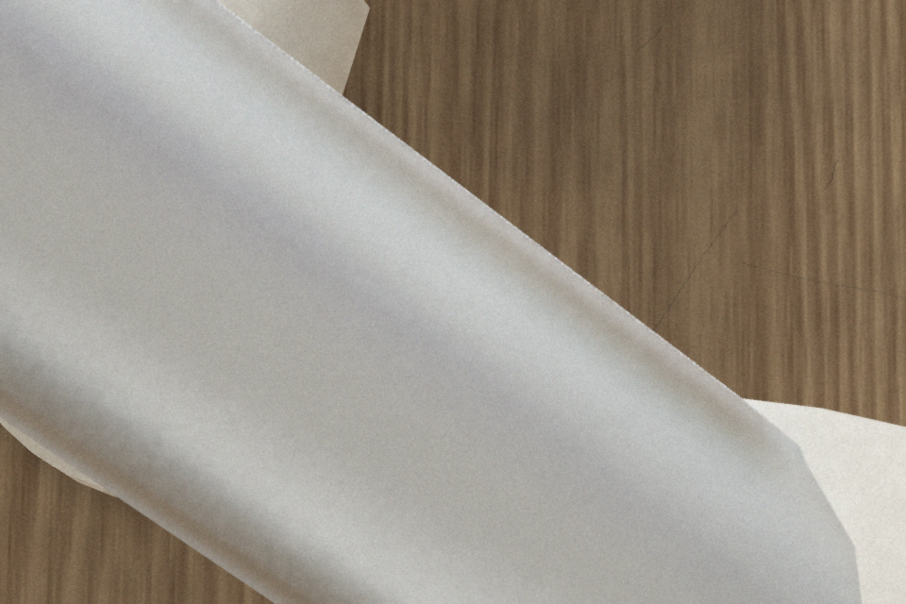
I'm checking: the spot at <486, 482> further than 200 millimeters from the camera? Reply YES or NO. YES.
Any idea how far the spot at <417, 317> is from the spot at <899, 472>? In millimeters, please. Roughly 84 millimeters.
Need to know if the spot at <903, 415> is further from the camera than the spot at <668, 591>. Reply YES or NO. YES.
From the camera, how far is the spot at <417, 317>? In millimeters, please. Roughly 389 millimeters.
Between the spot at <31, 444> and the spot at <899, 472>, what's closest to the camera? The spot at <899, 472>.
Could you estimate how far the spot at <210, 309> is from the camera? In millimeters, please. Roughly 378 millimeters.
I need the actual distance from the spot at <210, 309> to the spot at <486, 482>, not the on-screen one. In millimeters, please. Roughly 48 millimeters.
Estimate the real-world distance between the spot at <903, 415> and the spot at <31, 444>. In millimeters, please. Roughly 236 millimeters.
